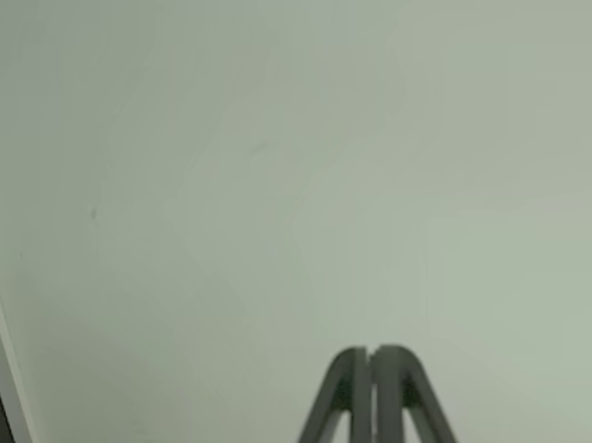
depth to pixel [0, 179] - 72.7 cm
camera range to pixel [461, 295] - 70.9 cm
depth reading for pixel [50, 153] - 70.9 cm
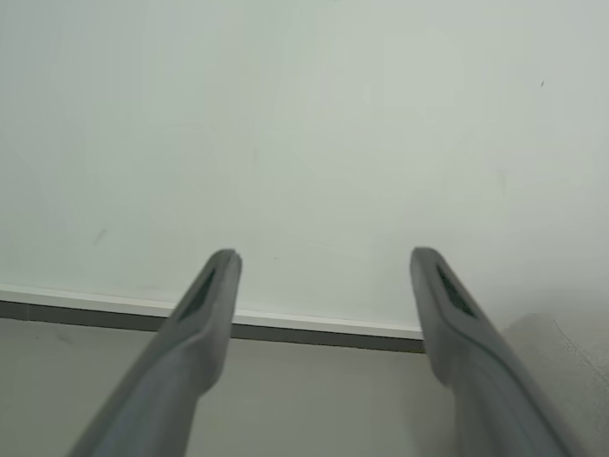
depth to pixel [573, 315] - 59.6 cm
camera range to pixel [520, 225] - 79.0 cm
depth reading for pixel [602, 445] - 45.8 cm
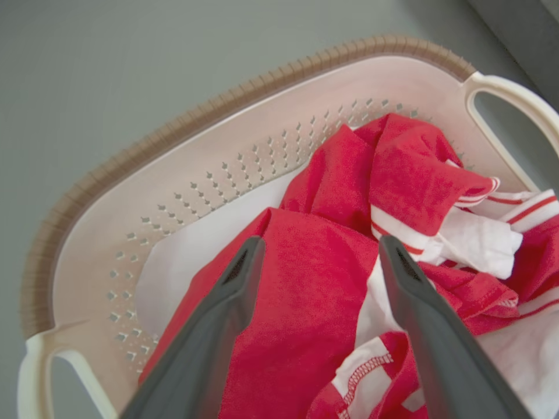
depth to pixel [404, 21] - 37.0 cm
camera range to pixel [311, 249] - 16.7 cm
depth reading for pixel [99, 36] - 36.0 cm
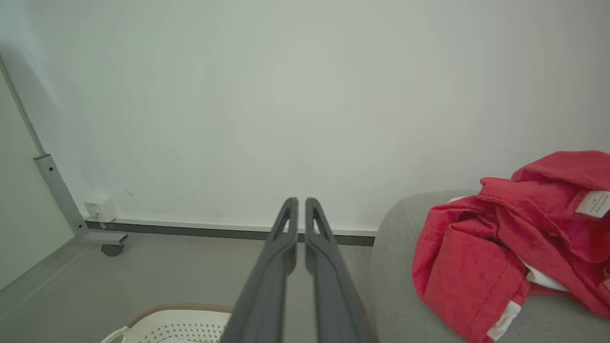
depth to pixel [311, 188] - 74.1 cm
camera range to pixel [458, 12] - 48.7 cm
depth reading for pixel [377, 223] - 76.7 cm
